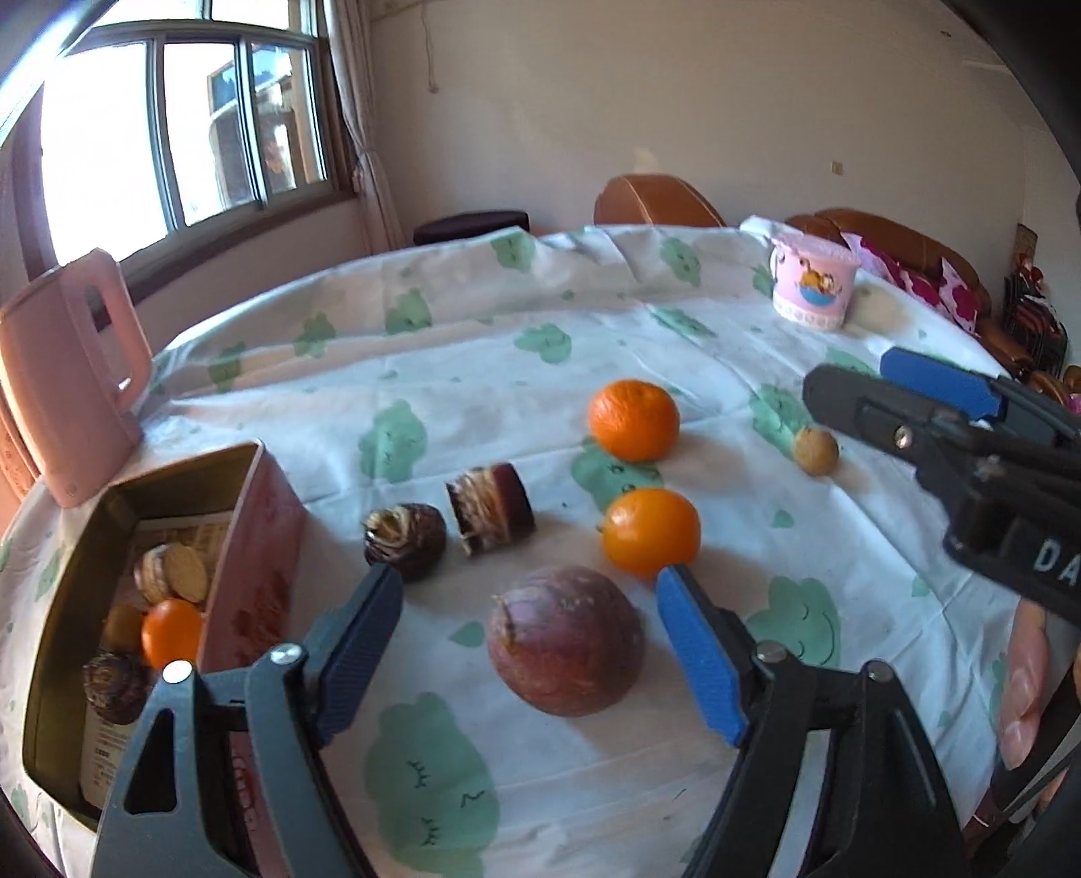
Operator: Would the orange at 632,416 go between two walls 2.6 cm apart?
Robot: no
Operator: What's the z-distance of the orange at 632,416 from the camera, in cm? No need to be exact.
Robot: About 19 cm.
